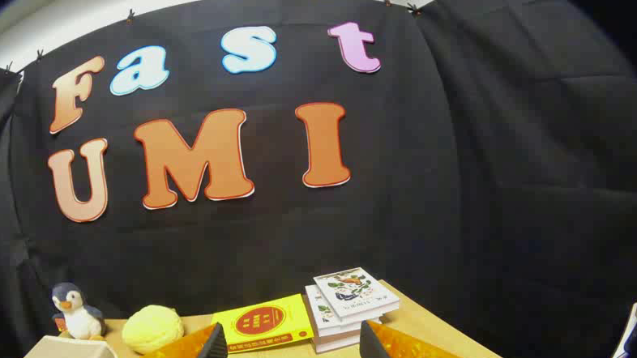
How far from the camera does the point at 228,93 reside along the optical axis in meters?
0.824

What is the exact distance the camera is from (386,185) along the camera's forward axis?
3.034ft

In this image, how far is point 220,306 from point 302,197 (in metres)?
0.515

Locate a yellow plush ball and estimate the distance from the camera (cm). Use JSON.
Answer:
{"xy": [152, 327], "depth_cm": 43.6}

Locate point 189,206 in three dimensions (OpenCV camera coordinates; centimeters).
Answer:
(-40.8, 9.2, 76.9)

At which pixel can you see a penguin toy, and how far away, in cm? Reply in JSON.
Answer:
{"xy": [75, 312], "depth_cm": 40.7}

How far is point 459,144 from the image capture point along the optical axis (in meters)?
0.963

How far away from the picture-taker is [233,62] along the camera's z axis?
0.839 m

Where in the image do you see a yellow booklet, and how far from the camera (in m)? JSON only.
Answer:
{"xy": [262, 322], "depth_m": 0.546}

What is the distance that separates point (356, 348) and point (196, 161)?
759 mm

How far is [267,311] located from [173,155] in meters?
0.616

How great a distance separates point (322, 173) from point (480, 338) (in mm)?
1028

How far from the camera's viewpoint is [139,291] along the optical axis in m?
0.702

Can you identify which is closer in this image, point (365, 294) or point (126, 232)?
point (365, 294)

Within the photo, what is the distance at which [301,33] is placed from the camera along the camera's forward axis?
92.4 cm

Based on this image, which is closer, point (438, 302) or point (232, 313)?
point (232, 313)

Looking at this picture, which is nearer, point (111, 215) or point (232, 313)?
point (232, 313)

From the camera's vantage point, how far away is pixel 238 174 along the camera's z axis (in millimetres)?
805

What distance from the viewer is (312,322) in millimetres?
555

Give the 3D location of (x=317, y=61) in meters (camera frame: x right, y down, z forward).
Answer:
(0.007, -0.514, 0.918)
